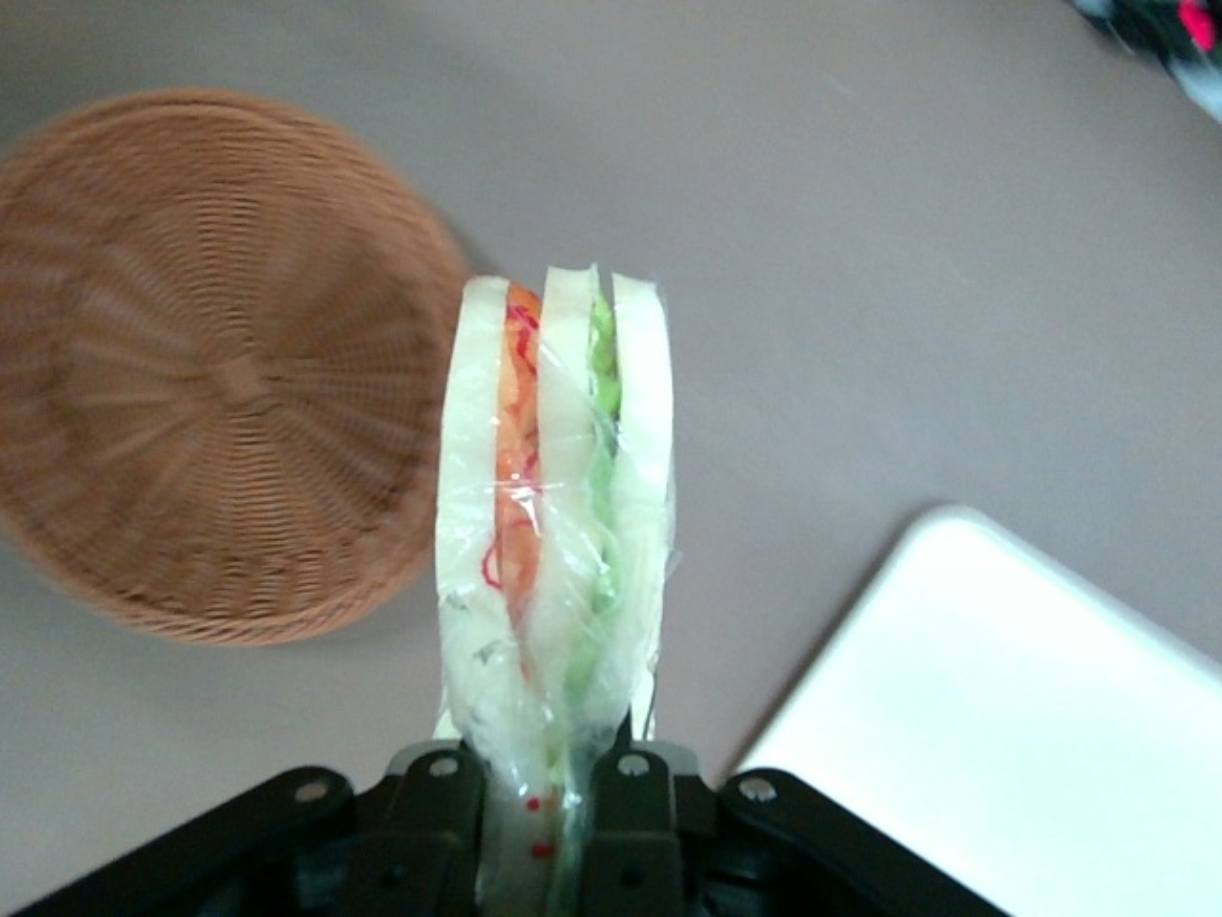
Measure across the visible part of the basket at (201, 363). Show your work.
True size ≈ 28.8 cm
Edges: (233, 94), (233, 644)
Size in pixels = 644 - 94 = 550 px
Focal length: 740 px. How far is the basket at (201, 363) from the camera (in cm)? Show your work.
Distance from the camera = focal length × true size / size in pixels = 740 × 28.8 / 550 = 38.7 cm
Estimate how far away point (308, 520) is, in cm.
44.1
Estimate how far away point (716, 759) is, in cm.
48.9
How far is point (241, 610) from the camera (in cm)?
41.5
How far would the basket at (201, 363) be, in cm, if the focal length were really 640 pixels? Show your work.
Distance from the camera = focal length × true size / size in pixels = 640 × 28.8 / 550 = 33.5 cm
